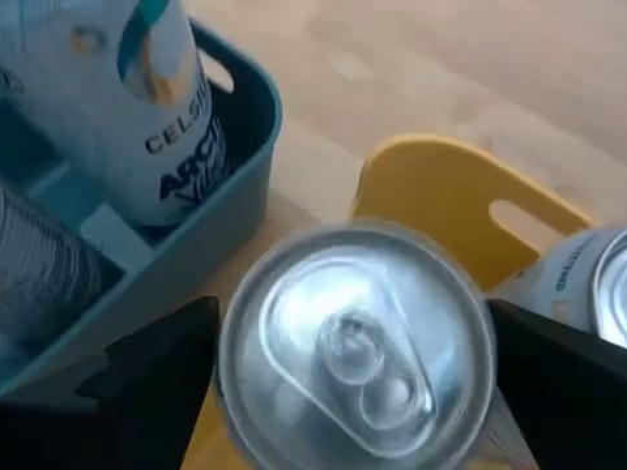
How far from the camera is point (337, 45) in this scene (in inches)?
11.49

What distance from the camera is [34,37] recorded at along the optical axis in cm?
9.0

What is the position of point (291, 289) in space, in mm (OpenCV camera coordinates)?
(-5, 11, 90)

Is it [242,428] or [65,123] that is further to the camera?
[65,123]

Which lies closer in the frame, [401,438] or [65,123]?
[401,438]

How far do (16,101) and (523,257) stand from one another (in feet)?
0.59

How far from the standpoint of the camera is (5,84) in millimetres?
103

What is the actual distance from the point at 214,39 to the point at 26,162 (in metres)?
0.14

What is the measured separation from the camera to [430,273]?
3.56 inches

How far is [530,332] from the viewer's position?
3.38 inches

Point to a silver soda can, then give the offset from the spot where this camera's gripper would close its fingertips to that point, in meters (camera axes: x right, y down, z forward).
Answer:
[358,346], offset (-0.001, 0.003, -0.025)

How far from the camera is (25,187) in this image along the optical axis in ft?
0.78

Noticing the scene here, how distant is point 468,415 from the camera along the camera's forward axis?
0.266ft

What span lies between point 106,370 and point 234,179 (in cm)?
10.0

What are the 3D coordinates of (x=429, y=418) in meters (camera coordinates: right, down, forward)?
(0.022, 0.035, 0.081)

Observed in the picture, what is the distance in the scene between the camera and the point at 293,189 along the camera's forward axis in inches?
9.66

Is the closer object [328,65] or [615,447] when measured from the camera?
[615,447]

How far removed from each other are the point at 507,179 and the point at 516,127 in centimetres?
12.7
